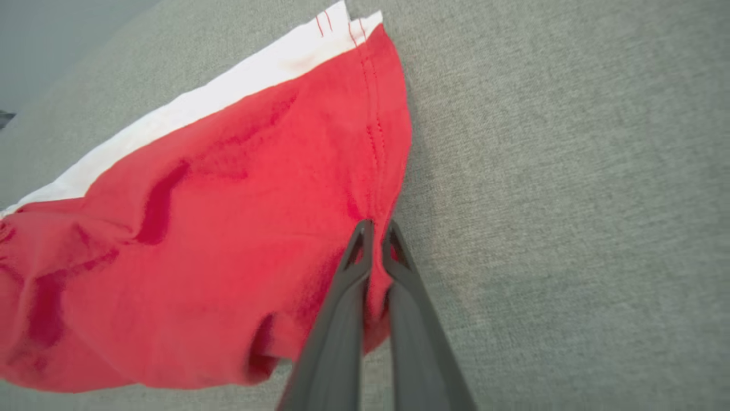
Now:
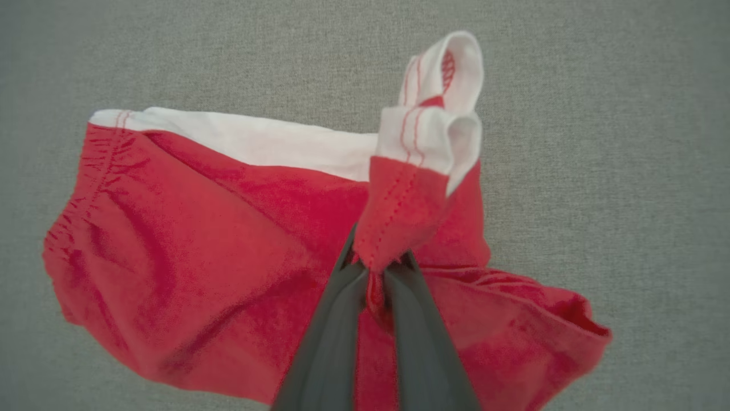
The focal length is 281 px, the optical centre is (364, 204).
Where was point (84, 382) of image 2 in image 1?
out of view
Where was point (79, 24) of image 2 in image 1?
[100, 97]
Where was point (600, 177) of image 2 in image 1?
[643, 52]
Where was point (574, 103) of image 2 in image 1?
out of view
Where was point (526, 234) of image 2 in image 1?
[561, 149]
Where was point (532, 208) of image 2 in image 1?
[558, 115]
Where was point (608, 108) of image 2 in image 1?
out of view
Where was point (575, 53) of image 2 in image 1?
out of view
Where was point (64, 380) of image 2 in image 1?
out of view
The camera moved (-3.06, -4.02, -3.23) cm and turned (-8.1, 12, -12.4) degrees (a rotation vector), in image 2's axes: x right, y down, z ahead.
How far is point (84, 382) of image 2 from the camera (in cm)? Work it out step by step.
In image 1: out of view, so can't triangulate
Estimated depth ~ 17.3 cm
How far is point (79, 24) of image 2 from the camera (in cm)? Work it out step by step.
In image 1: (100, 97)
Lens distortion: too large to triangulate
Estimated depth ~ 20.5 cm
